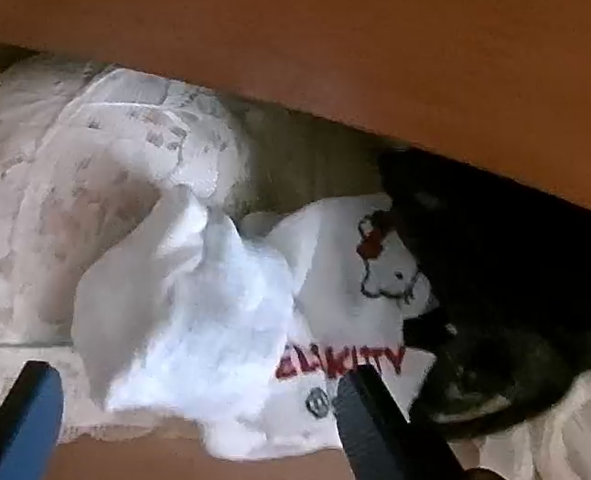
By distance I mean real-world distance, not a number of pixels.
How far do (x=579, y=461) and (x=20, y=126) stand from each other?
0.205 meters

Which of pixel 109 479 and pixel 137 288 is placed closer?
pixel 137 288

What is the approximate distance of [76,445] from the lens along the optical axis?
182mm

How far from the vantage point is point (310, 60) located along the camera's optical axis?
9.9 centimetres

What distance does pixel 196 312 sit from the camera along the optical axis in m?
0.135

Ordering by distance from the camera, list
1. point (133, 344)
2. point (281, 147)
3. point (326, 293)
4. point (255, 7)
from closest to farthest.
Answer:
1. point (255, 7)
2. point (133, 344)
3. point (326, 293)
4. point (281, 147)

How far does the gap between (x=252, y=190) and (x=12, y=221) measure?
7.9cm

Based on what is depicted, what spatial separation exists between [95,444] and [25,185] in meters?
0.097

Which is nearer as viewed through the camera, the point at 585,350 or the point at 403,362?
the point at 585,350

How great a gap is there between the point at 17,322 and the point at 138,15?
0.099 meters

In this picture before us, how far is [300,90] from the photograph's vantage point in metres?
0.108

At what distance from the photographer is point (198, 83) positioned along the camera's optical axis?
0.117m

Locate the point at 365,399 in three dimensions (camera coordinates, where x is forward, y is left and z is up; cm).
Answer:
(10.7, -1.4, -3.1)

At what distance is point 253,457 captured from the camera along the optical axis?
0.564ft

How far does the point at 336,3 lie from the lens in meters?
0.084

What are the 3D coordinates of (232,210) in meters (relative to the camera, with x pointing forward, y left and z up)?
(0.180, 0.020, 0.009)

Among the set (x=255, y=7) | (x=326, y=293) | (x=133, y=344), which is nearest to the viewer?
(x=255, y=7)

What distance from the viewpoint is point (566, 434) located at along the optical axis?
16.1cm

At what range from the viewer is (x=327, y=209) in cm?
18.2

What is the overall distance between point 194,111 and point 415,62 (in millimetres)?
99

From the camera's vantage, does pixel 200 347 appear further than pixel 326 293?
No

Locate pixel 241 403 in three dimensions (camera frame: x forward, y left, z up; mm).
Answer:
(149, 14, -45)

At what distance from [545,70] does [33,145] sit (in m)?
0.131
